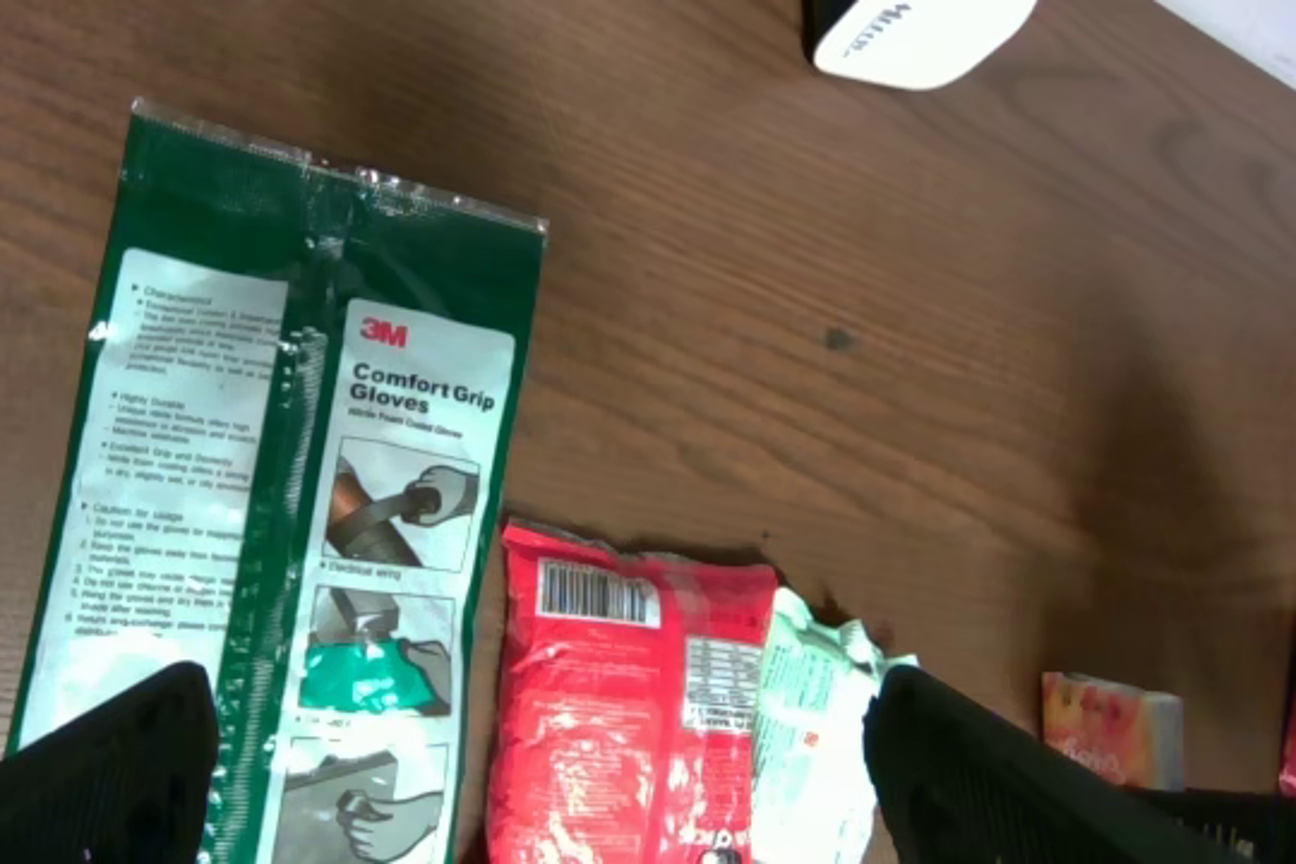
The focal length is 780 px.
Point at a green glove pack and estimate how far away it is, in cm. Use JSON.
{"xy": [308, 332], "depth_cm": 25.2}
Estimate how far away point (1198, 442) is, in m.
0.45
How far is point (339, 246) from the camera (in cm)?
25.9
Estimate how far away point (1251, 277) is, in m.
0.48
